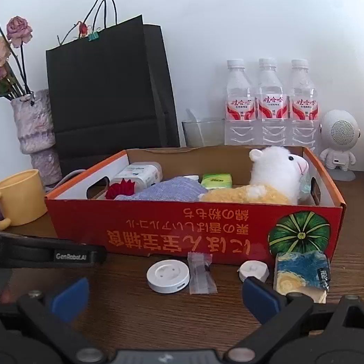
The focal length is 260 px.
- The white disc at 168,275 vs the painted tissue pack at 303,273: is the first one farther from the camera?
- Yes
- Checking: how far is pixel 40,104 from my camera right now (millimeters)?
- 534mm
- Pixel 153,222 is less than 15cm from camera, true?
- No
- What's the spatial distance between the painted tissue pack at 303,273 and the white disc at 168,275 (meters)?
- 0.123m
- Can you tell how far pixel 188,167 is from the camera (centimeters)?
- 46.5cm
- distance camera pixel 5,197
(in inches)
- 14.6in
